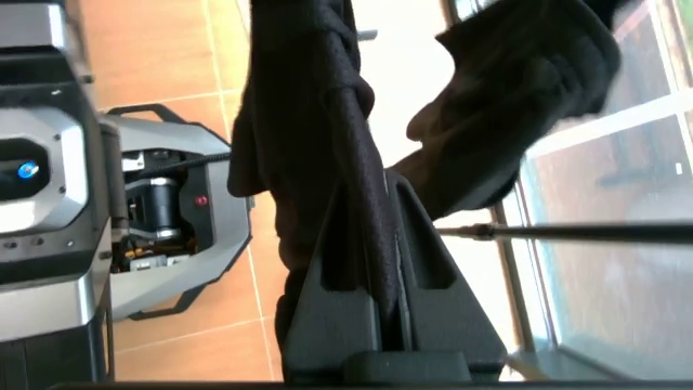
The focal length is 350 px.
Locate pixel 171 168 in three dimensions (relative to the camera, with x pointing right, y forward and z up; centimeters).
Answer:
(-49.9, 101.2, 7.2)

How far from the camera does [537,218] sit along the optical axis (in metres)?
1.340

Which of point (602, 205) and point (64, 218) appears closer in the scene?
point (64, 218)

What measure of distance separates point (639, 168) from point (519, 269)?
0.594m

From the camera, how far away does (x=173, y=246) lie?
41.36 inches

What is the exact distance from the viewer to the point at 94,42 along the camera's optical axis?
1.227 m

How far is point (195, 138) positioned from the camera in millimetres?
1052

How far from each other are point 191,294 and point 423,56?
3.860 feet

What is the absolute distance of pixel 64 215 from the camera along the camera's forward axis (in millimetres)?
406

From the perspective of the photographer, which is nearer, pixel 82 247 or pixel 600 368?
pixel 82 247

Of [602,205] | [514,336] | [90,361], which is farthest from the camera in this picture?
[514,336]

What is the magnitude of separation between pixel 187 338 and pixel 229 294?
0.202 metres

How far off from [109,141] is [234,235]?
53.5 centimetres

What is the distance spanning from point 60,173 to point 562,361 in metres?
1.529

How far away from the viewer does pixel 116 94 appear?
1226 mm

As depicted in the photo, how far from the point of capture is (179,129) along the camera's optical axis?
103.1cm

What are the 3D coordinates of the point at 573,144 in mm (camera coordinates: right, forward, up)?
(723, 1088, 153)

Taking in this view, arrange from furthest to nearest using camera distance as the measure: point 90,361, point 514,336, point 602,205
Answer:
point 514,336 > point 602,205 > point 90,361

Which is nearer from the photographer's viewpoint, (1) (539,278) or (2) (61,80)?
(2) (61,80)

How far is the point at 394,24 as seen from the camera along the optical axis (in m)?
1.360

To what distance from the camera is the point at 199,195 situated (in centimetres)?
100.4

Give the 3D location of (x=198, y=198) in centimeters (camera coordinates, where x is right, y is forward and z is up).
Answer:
(-41.5, 100.2, -1.6)

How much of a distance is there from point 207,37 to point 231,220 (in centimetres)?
72.3
